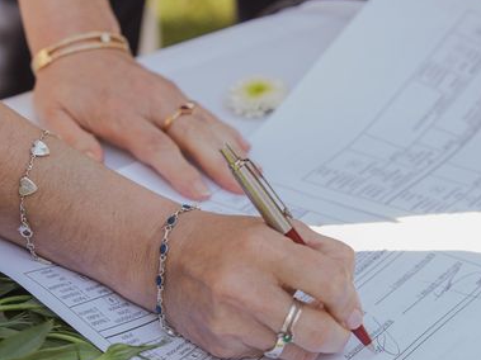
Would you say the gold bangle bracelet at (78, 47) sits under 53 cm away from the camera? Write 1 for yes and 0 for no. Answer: 0
